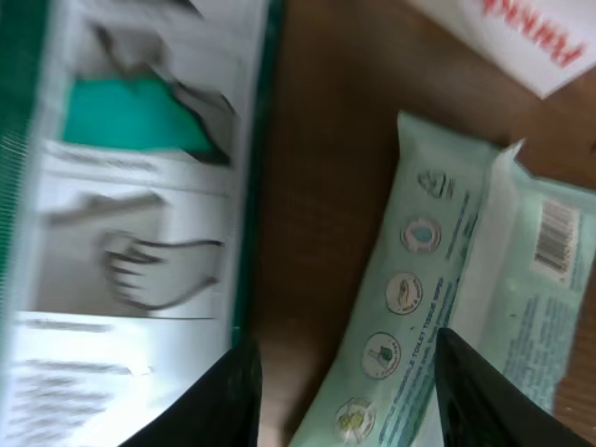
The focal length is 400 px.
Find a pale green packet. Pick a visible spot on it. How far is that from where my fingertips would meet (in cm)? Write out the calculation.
Where the fingertips would meet: at (339, 369), depth ~ 9.5 cm
Pale green packet: at (370, 402), depth ~ 12.7 cm
Forward = object depth - fingertip depth = 12.7 - 9.5 = 3.2 cm
Right of the fingertips ~ 1.0 cm
Down from the fingertips ~ 2.2 cm
Straight-line distance = sqrt(forward**2 + right**2 + down**2) = sqrt(3.2**2 + 1.0**2 + 2.2**2) = 4.0 cm
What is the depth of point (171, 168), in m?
0.126
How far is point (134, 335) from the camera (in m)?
0.119
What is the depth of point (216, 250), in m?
0.127
